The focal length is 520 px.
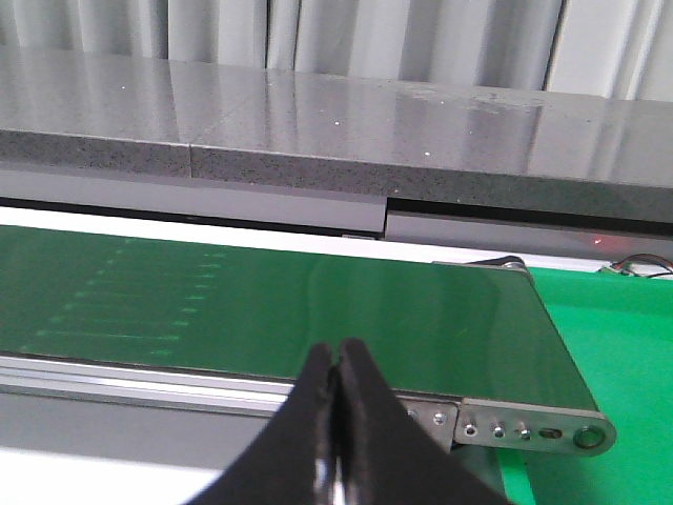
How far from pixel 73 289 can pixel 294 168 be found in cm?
27.9

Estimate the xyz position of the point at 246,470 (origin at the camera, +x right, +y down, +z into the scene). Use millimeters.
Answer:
(-11, 30, 68)

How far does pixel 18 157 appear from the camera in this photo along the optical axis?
0.59 m

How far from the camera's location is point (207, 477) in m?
0.31

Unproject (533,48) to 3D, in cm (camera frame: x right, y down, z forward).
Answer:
(39.9, -38.1, 104.0)

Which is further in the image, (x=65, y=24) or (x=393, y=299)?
(x=65, y=24)

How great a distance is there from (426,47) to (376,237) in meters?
0.62

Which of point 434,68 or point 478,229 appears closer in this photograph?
point 478,229

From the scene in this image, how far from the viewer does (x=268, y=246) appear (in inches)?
22.48

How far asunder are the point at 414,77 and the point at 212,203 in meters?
0.65

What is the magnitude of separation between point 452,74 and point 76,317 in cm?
93.5

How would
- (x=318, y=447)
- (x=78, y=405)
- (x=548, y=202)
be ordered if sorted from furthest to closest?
(x=548, y=202)
(x=78, y=405)
(x=318, y=447)

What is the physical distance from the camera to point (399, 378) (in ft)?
0.94

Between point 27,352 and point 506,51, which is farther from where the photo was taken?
point 506,51

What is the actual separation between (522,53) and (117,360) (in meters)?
1.01

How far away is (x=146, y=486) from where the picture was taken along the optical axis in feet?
0.98

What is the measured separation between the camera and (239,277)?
37.5cm

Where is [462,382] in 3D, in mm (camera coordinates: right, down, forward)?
(72, 79, 288)

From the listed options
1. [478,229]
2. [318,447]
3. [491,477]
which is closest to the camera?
[318,447]

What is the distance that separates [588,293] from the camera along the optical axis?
1.607 ft

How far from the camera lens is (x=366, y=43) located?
1.07 metres

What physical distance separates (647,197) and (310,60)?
722 mm

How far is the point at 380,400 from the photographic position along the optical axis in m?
0.09
